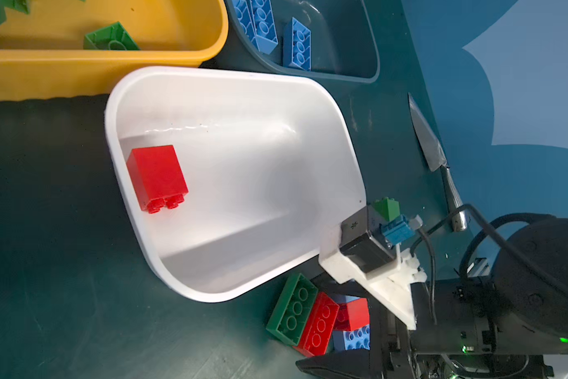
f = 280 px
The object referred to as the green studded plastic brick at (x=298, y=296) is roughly 6.7 centimeters long.
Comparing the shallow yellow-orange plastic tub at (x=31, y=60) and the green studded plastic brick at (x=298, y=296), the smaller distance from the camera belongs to the shallow yellow-orange plastic tub.
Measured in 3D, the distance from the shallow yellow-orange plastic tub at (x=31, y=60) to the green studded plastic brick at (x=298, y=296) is 26.1 centimeters.
